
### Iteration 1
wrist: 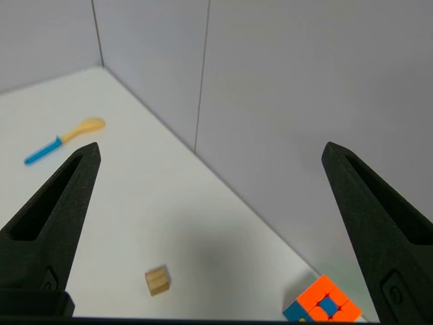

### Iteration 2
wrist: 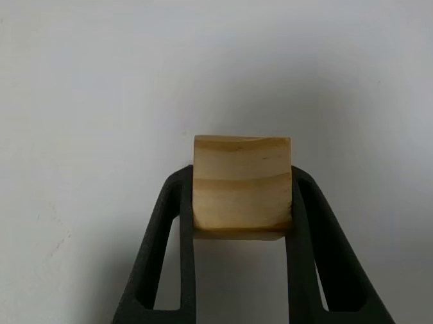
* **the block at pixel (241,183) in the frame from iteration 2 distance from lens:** 4.7 in
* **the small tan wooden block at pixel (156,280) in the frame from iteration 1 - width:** 1.3 in
